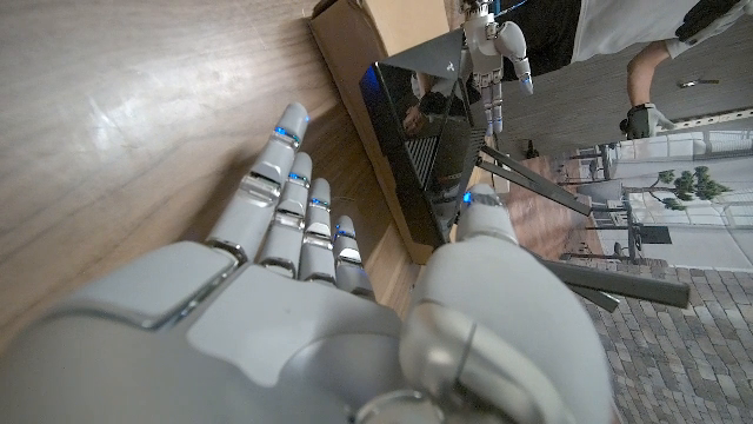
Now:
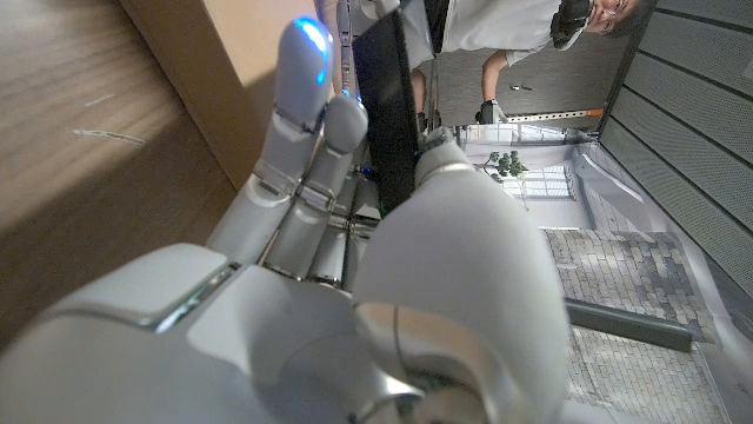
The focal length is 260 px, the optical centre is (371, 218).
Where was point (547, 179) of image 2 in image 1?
out of view
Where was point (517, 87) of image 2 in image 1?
[690, 83]
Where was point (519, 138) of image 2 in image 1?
[708, 149]
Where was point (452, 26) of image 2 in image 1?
[586, 33]
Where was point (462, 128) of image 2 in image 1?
[610, 147]
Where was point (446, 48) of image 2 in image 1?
[577, 59]
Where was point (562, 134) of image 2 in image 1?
out of view
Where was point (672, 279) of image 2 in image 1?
out of view
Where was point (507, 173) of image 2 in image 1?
[693, 197]
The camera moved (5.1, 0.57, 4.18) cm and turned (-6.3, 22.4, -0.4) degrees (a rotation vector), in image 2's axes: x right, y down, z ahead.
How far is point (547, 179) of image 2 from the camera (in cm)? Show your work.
In image 1: out of view, so can't triangulate
Depth by eye ≈ 86.8 cm
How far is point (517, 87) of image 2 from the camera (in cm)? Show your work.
In image 1: (690, 83)
Lens distortion: small, but non-square pixels can throw off triangulation
Depth by eye ≈ 189.2 cm
